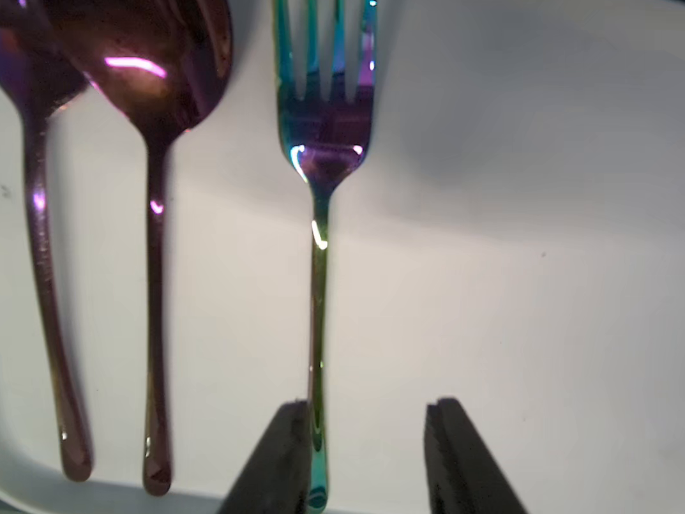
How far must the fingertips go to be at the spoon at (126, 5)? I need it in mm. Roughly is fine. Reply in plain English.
The spoon at (126, 5) sits 101 millimetres from the gripper's fingertips.
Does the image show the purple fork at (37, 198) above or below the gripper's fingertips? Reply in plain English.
The purple fork at (37, 198) appears above the gripper's fingertips in the image.
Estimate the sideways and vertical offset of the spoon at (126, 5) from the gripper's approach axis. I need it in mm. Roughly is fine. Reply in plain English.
The in-plane displacement from the gripper axis to the spoon at (126, 5) amounts to 52 millimetres left and 81 millimetres up.
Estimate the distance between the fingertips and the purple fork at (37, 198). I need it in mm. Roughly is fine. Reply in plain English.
The purple fork at (37, 198) is located 109 millimetres from the end effector's fingertips.
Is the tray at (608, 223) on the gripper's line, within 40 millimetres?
no
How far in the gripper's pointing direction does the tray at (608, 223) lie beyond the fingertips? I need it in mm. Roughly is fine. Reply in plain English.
The axial distance from the jaws to the tray at (608, 223) is 50 millimetres.
